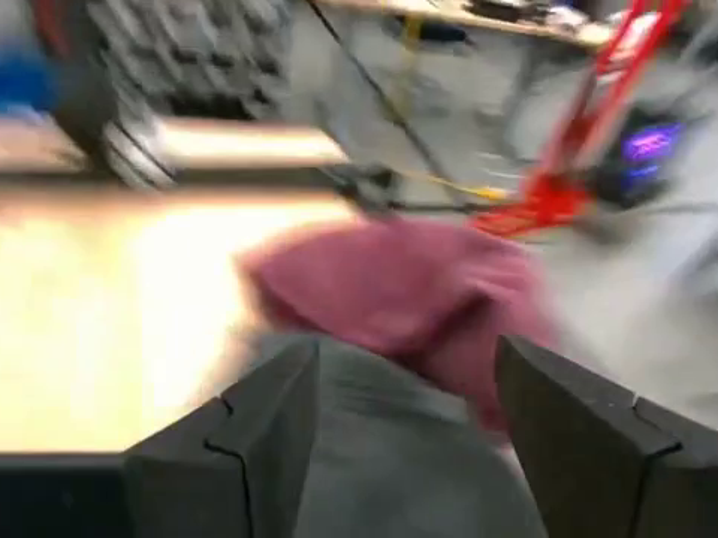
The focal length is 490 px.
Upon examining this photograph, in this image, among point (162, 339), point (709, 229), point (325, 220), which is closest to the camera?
point (162, 339)

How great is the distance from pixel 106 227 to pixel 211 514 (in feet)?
2.068

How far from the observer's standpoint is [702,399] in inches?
77.89

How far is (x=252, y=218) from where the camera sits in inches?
26.90

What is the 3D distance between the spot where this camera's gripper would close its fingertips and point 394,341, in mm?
154

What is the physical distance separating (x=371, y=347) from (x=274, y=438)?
7.69 inches

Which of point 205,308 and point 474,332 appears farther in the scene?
point 205,308

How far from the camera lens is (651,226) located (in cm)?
298.6

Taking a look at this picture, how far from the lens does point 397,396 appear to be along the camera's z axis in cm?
25.1

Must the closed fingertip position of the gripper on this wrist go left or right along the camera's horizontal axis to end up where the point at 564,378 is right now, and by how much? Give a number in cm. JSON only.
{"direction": "right", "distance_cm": 2.4}

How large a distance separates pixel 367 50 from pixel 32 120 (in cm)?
355.3

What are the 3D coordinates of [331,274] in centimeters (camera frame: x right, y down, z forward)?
(-1.6, 0.3, 28.7)

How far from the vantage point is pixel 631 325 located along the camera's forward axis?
7.383 ft

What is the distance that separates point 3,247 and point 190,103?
1.996 m

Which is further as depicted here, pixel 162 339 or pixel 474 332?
pixel 162 339

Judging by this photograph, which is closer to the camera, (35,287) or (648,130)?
(35,287)

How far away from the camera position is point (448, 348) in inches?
10.16

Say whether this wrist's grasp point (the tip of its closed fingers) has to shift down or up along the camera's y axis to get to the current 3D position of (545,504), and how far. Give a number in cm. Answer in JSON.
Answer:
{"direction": "down", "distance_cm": 2.2}

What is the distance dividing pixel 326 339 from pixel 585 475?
0.204m

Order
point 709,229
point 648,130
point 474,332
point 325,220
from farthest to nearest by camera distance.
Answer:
point 709,229 → point 648,130 → point 325,220 → point 474,332

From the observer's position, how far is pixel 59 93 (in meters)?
0.562

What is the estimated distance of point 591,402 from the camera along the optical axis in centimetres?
7.2

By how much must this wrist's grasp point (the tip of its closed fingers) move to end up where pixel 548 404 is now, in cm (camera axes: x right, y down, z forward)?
(2.1, 0.3, -2.8)

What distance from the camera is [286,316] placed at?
0.920 ft

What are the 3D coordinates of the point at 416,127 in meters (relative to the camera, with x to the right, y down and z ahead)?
(0.387, -0.950, 3.269)

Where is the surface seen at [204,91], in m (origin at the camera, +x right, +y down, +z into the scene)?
(-0.740, -0.846, 2.317)

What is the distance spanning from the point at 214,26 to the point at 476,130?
203.1 centimetres
